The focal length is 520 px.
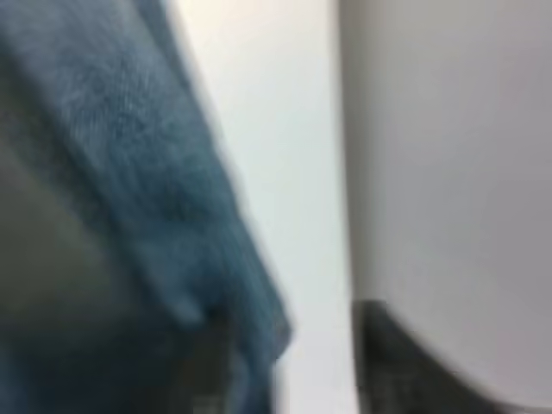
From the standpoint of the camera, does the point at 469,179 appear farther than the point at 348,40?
No

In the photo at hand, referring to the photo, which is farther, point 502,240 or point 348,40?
point 348,40

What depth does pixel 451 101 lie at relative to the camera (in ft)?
1.17

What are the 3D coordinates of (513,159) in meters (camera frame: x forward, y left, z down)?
(0.329, -0.146, -0.030)

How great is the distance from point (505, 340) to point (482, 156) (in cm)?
11.7

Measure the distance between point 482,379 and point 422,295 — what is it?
0.06 meters

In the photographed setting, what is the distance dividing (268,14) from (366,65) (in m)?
0.10

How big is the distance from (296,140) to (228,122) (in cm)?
6.0

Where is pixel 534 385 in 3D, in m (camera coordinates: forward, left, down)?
(0.324, -0.156, 0.109)

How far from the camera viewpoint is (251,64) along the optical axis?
31.5 centimetres

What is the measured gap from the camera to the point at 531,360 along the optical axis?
0.32 m

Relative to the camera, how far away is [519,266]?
12.90 inches

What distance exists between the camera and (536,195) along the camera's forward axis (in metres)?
0.32

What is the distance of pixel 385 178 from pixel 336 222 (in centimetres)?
5.1

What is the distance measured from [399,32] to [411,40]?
0.01 meters

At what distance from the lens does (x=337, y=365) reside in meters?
0.36

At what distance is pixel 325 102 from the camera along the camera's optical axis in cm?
37.0

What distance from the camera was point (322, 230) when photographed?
36.1cm

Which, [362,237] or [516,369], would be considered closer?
[516,369]

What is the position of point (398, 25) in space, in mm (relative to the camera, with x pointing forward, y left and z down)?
(380, -87, -131)

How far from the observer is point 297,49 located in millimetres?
348
